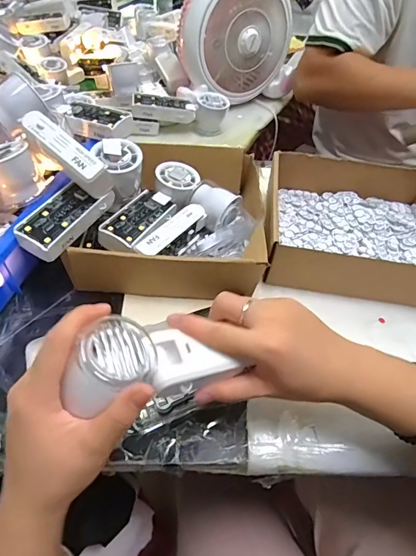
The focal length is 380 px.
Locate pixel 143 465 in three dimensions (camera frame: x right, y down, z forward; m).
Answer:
(-0.055, 0.157, 0.331)

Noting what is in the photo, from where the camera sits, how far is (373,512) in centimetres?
43.6

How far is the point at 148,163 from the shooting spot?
514 mm

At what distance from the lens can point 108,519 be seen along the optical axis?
48.8 centimetres

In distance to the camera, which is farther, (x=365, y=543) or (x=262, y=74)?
(x=262, y=74)

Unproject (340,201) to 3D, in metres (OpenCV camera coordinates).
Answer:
(0.185, -0.108, 0.537)

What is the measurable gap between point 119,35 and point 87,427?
35.78 inches

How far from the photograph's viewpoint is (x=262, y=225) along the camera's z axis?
42.5cm

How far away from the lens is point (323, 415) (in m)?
0.359

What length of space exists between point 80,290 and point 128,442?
177mm

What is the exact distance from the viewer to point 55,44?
0.806 m

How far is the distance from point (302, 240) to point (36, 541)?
39.6 centimetres

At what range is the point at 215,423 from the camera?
13.95 inches

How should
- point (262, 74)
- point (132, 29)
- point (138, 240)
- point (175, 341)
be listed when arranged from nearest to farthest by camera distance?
1. point (175, 341)
2. point (138, 240)
3. point (262, 74)
4. point (132, 29)

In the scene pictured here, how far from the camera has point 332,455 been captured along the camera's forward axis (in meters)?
0.339

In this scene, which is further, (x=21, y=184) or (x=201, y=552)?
(x=201, y=552)

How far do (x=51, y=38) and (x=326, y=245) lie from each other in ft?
2.531

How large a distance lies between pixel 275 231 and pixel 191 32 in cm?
44.2

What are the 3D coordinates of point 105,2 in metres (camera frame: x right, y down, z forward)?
(-0.267, -0.721, 0.946)

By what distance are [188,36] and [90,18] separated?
0.369 meters

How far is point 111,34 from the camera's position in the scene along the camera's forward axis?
825mm

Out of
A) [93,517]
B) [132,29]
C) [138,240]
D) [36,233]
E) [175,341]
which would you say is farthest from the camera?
[132,29]

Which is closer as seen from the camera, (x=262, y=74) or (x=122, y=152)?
(x=122, y=152)
